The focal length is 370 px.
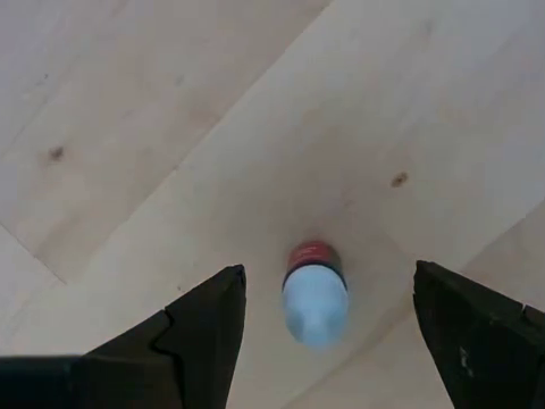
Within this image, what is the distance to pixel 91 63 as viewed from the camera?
13.2 centimetres

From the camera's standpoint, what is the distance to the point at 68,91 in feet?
0.44

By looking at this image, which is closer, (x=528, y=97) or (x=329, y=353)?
(x=528, y=97)

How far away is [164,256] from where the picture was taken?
0.14 meters

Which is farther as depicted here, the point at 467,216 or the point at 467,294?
the point at 467,216

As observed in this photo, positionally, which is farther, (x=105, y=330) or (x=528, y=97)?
(x=105, y=330)

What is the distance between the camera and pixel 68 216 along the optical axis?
0.470 ft

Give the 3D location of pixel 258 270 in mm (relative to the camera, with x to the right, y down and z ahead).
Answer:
(-5, 25, 139)

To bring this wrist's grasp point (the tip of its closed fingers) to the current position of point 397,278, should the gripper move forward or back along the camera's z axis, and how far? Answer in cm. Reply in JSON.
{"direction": "forward", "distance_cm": 2.5}

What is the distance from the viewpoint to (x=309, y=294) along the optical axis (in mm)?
104

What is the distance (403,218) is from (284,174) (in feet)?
0.15

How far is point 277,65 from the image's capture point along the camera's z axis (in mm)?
125

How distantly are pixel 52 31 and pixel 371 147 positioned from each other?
11.8 cm

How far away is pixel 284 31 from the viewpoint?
0.12 meters

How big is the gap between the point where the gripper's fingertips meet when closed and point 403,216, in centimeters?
4.0

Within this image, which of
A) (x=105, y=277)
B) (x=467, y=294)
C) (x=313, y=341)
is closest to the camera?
(x=467, y=294)

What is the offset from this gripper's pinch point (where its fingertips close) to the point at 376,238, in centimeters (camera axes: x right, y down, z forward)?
(2.2, -0.8, 2.3)

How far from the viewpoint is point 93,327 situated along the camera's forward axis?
151 millimetres

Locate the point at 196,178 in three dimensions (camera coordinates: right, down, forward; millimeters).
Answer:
(-27, -9, 135)

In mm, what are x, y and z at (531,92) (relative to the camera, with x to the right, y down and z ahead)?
(86, -37, 116)

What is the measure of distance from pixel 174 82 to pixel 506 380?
0.12 m

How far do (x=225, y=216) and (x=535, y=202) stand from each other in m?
0.11

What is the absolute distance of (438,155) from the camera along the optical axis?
4.85 inches

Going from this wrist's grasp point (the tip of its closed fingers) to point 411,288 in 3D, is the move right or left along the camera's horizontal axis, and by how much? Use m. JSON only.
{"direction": "right", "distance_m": 0.036}

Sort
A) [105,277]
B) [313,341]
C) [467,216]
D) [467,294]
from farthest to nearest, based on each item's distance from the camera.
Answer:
[105,277], [467,216], [313,341], [467,294]

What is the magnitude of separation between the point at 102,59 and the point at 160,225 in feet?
0.20

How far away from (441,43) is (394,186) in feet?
0.16
